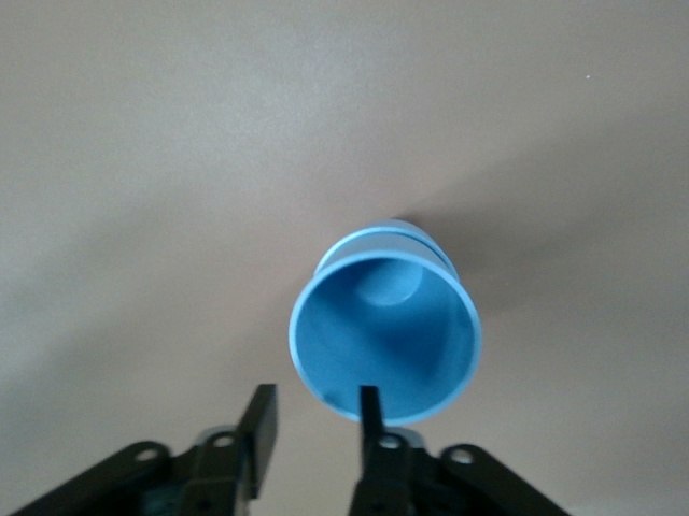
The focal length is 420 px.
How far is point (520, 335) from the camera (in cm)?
32.7
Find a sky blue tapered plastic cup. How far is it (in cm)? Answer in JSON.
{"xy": [385, 317], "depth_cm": 30.0}
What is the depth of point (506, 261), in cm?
31.3
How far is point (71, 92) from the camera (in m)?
0.310
